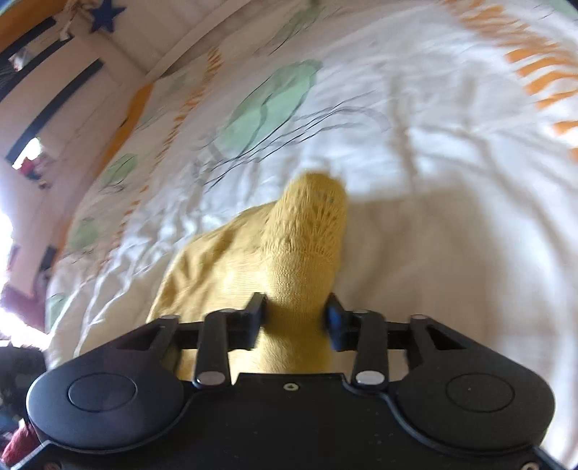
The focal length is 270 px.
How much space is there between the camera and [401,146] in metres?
0.211

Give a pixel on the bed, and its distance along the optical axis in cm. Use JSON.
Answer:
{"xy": [452, 145], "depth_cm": 17.9}

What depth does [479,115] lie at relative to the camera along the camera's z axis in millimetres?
172

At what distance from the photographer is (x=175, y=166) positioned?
535 mm

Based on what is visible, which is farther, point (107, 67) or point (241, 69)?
point (107, 67)

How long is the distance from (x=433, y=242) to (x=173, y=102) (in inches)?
38.78

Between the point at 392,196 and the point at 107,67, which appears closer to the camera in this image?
the point at 392,196

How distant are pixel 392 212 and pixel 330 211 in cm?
6.5

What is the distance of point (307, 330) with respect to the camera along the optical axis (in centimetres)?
11.8

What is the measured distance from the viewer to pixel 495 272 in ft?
0.389

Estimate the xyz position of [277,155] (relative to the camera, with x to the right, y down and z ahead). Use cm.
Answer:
(-2.0, -10.3, 32.6)

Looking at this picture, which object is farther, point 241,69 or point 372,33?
point 241,69

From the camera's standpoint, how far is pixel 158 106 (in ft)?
2.749

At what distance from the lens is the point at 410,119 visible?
0.717ft

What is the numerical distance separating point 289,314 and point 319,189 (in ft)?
0.228

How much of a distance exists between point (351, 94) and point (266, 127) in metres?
0.144

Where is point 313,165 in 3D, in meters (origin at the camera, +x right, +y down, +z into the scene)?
(0.020, -0.074, 0.271)

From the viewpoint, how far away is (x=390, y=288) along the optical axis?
157 millimetres
